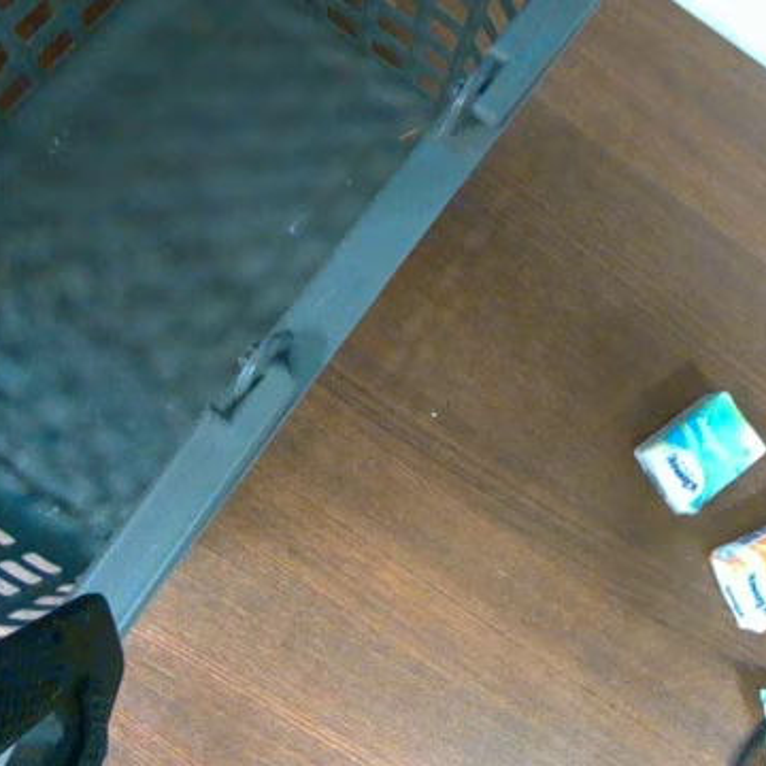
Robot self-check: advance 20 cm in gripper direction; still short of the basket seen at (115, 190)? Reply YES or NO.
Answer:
YES.
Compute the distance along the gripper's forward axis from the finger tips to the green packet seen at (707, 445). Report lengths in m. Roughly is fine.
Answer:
Roughly 0.33 m.
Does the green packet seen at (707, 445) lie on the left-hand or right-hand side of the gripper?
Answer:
Right.
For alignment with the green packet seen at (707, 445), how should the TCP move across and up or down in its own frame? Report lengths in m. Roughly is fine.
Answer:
0.16 m right and 0.17 m down.
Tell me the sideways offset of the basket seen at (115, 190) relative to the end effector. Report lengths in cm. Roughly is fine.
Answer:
22 cm left.
